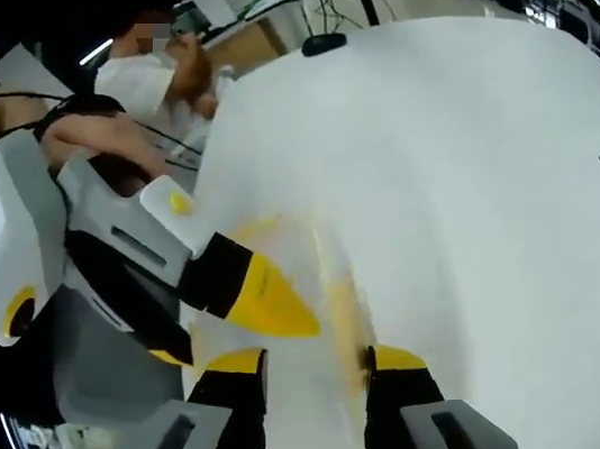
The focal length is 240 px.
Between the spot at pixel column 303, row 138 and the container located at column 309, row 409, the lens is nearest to the container located at column 309, row 409.
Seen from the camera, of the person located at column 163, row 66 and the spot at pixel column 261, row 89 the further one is the person located at column 163, row 66.
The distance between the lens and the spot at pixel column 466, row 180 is 184mm.
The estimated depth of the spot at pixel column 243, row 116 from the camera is 403mm.
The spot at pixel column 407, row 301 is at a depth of 169mm.
